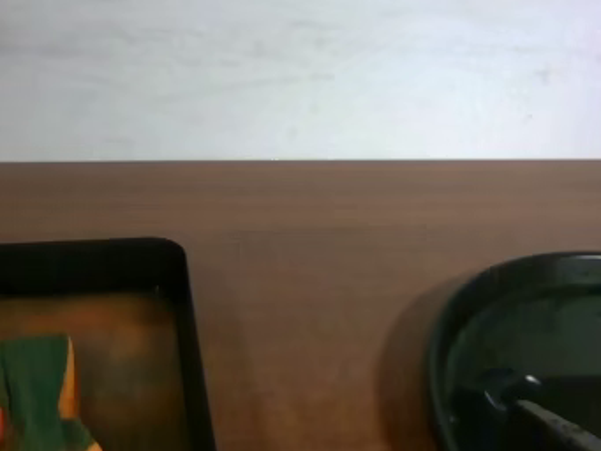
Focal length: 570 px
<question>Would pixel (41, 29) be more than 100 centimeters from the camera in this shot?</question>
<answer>no</answer>
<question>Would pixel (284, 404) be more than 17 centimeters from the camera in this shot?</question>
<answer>yes</answer>
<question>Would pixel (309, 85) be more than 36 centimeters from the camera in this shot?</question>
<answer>yes</answer>
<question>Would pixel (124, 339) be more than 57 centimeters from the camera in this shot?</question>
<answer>no</answer>
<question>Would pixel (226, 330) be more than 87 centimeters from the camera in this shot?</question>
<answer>no</answer>
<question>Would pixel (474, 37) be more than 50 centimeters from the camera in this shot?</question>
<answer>yes</answer>
